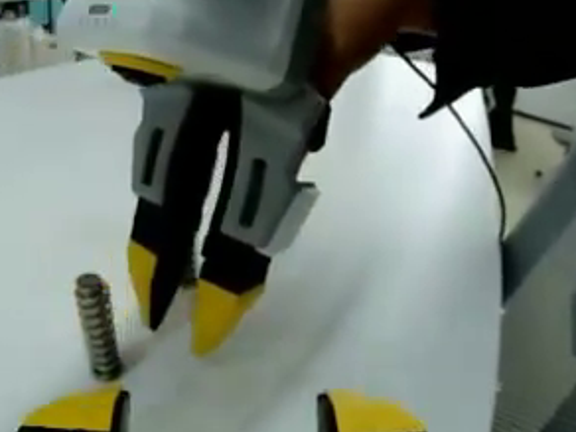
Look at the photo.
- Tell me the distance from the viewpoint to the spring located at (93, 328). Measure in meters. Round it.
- 0.17 meters
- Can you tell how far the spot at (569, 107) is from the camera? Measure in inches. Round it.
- 149 inches
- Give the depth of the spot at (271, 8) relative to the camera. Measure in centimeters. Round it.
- 11 centimeters
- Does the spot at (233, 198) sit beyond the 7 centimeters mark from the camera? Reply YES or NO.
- YES
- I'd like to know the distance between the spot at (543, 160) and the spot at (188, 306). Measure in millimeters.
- 3888 millimeters
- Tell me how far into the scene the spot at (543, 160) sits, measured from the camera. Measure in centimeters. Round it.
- 326 centimeters
